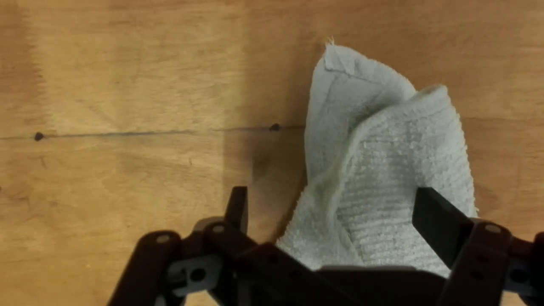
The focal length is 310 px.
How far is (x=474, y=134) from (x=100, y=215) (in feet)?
0.780

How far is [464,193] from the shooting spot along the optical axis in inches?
6.33

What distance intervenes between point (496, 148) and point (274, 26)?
150 millimetres

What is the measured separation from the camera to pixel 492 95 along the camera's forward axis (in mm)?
180

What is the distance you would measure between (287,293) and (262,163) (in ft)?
0.387

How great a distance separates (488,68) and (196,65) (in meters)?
0.166

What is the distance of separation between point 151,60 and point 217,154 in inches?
2.57

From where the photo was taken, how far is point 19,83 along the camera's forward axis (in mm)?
182

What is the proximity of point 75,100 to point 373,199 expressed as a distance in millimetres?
180

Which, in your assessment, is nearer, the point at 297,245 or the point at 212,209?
the point at 297,245

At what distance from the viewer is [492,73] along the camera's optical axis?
17.7 cm

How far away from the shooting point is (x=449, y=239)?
5.11 inches

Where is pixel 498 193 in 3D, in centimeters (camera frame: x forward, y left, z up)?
(19.4, -14.0, -2.4)

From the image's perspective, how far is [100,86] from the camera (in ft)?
0.596

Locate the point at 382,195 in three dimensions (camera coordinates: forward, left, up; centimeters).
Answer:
(16.5, -5.7, -2.2)

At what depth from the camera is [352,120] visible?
0.171 metres

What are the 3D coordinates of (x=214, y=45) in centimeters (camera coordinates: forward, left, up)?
(17.5, 3.3, 6.2)

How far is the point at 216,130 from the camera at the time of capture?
0.187m

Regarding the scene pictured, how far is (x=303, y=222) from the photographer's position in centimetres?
17.1

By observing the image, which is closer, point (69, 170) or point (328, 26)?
point (328, 26)
